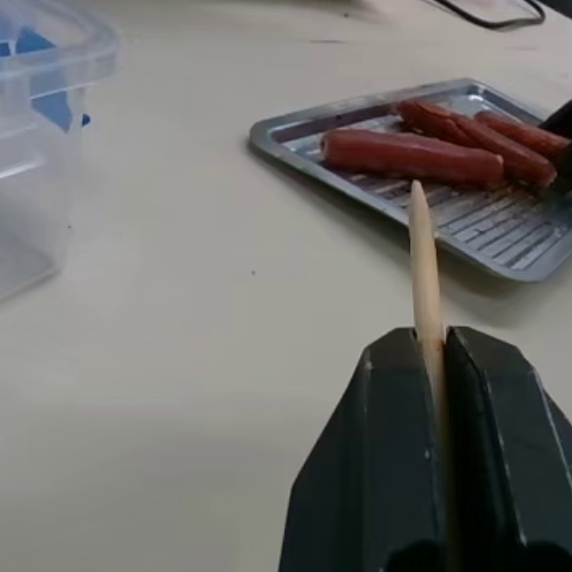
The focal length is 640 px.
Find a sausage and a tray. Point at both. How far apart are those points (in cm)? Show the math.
Sausage: at (407, 155), depth ≈ 29.6 cm
Tray: at (514, 235), depth ≈ 29.4 cm
Gap in the image plane ≈ 6.1 cm
Depth gap = 29.6 − 29.4 = 0.2 cm
Total distance = √(gap in the image plane² + depth gap²) = √(6.1² + 0.2²) = 6.1 cm
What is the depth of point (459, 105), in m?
0.42
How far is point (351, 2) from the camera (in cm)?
55.8
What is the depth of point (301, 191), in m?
0.26
